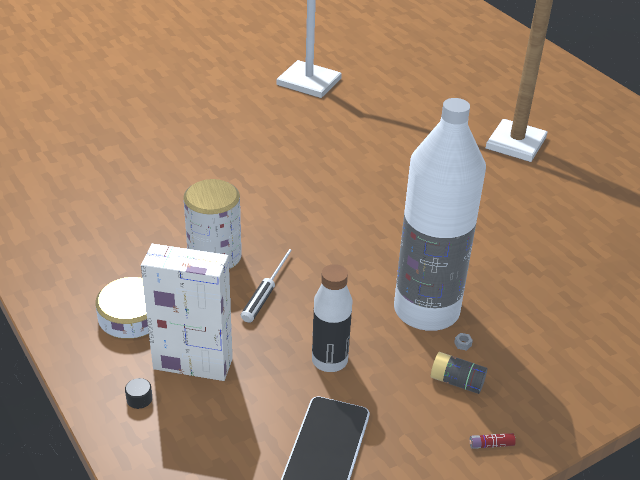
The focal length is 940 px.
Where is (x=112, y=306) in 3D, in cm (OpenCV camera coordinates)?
(-25.9, 8.3, 117.7)

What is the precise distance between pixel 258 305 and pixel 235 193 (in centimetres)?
15.1

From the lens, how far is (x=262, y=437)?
1072 mm

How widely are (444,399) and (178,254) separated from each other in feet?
1.182

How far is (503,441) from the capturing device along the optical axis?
1064 millimetres

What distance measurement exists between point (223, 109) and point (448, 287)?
0.611m

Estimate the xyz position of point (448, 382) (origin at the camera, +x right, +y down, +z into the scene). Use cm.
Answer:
(15.4, 17.1, 113.0)

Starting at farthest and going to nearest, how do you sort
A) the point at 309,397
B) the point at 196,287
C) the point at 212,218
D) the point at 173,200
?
the point at 173,200 → the point at 212,218 → the point at 309,397 → the point at 196,287

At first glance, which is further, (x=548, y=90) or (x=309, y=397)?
(x=548, y=90)

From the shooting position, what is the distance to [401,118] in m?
1.599

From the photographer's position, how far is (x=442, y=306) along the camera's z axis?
118.7 cm

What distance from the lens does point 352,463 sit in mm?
1039

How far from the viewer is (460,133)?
1052mm

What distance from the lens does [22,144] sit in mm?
1503

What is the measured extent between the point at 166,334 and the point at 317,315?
178 millimetres

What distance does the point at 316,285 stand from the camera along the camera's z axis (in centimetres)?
127.1

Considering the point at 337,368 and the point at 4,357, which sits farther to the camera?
the point at 4,357
